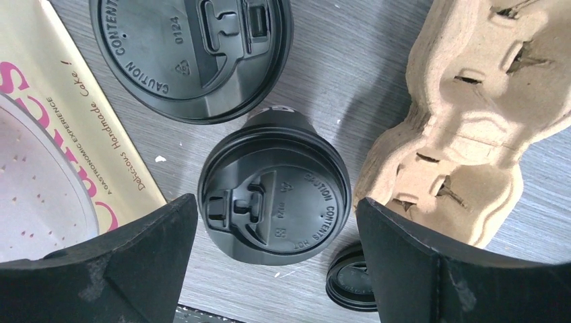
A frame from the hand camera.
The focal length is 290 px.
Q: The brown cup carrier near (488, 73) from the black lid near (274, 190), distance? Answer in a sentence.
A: The Euclidean distance from the brown cup carrier near (488, 73) to the black lid near (274, 190) measures 7.1 inches.
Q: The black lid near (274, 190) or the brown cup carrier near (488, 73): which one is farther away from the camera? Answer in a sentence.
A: For the black lid near (274, 190) versus the brown cup carrier near (488, 73), the deeper object is the brown cup carrier.
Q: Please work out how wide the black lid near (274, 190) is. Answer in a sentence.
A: From the image, the width of the black lid near (274, 190) is estimated at 3.2 inches.
